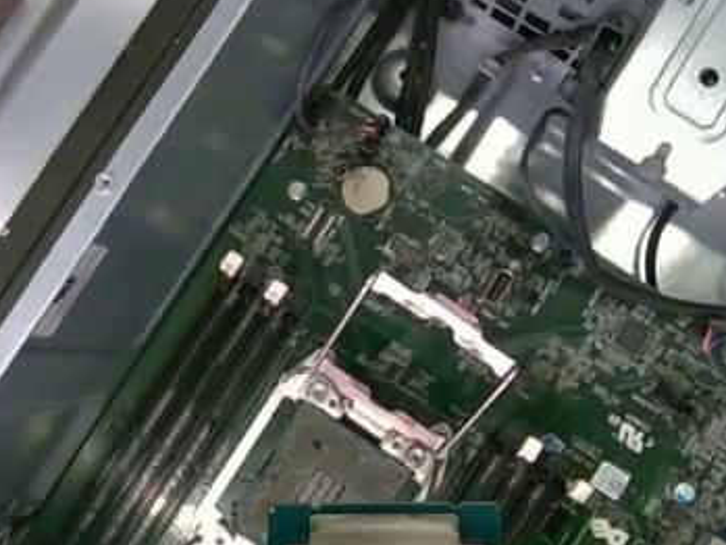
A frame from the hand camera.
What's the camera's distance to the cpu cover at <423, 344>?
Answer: about 0.333m
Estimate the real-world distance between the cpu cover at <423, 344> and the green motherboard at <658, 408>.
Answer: about 0.097m
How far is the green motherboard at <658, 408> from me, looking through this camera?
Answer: about 0.332m
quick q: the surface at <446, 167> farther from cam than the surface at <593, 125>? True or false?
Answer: true
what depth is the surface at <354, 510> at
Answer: about 0.161m
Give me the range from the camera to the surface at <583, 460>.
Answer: about 0.329m
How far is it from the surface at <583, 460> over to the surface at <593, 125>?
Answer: about 0.138m
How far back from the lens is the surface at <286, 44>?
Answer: about 0.263m
